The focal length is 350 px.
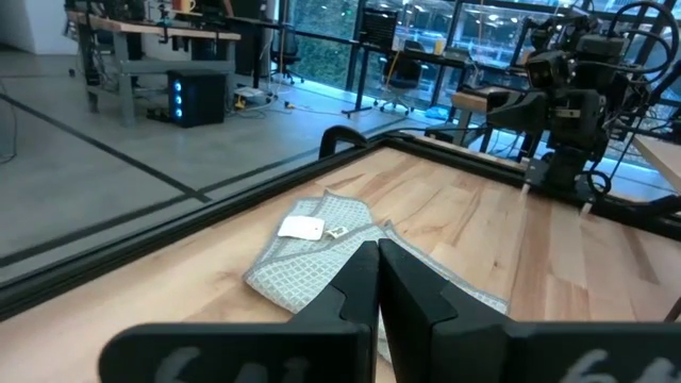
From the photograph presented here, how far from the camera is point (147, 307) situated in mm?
284

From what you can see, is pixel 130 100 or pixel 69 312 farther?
pixel 130 100

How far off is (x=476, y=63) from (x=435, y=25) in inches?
28.71

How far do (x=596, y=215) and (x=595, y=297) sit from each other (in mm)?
295

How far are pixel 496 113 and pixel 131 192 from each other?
7.400 feet

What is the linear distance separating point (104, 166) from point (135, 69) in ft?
3.88

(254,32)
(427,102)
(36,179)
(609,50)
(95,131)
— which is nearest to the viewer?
(609,50)

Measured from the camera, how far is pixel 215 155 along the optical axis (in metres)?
2.89

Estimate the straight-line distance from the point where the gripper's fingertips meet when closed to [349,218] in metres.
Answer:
0.33

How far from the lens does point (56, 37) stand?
4.75m

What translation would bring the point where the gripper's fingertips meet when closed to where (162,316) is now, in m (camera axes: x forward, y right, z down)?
(0.169, -0.158, 0.080)

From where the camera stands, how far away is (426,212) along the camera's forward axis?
0.53 metres

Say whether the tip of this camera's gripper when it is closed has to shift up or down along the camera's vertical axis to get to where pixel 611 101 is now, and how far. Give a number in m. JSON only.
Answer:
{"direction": "up", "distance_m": 0.172}

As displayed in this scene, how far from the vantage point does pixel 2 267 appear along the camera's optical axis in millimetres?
1419

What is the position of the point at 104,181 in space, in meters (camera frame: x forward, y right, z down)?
(2.207, -1.543, -0.090)

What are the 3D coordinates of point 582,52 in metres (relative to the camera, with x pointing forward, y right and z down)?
(0.517, 0.362, -0.216)

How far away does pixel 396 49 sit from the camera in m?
4.62

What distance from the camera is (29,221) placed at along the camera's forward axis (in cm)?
170.9

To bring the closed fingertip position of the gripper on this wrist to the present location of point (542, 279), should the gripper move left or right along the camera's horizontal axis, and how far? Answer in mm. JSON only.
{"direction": "right", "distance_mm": 228}

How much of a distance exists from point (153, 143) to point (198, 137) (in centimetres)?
40.8

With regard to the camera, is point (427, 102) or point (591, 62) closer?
point (591, 62)

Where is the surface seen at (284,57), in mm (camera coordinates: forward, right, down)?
(5477, -941, -2189)

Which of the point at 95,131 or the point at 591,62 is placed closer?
the point at 591,62

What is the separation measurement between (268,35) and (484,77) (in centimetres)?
311.5

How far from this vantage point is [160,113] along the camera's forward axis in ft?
11.70

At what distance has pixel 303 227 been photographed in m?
0.40

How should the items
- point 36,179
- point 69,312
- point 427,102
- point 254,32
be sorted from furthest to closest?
point 427,102 → point 254,32 → point 36,179 → point 69,312
